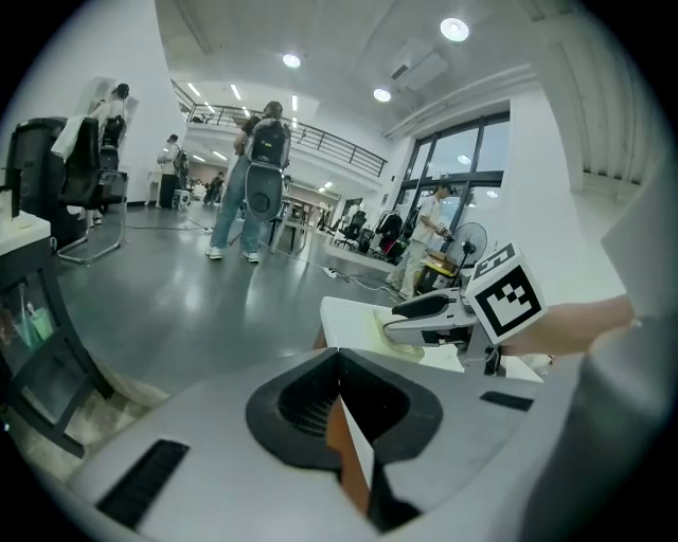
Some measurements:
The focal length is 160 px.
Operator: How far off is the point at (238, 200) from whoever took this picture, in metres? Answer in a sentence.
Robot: From where the picture was taken, the point at (238, 200) is about 1.22 meters away.
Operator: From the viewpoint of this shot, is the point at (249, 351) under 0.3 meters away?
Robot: no
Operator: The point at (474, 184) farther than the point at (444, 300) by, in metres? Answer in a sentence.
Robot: The front-to-back separation from the point at (444, 300) back to the point at (474, 184) is 2.37 meters.
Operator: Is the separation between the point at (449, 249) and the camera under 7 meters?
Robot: yes
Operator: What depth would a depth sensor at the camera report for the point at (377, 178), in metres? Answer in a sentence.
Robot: The point at (377, 178) is at a depth of 5.60 meters.
